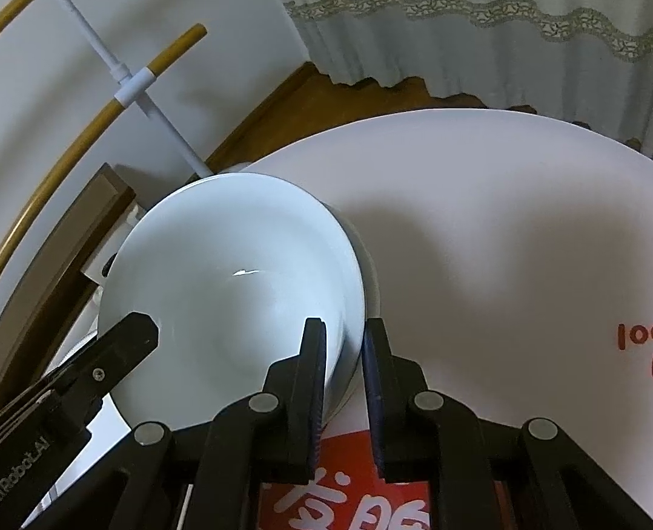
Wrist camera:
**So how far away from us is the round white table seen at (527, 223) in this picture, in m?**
0.193 meters

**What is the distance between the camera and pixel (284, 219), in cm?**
15.3 centimeters

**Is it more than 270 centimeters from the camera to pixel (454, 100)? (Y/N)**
N

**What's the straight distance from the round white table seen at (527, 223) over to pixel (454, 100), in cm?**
115.7 centimeters

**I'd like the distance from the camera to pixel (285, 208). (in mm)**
148 millimeters

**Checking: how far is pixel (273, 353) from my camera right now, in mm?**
176 millimeters

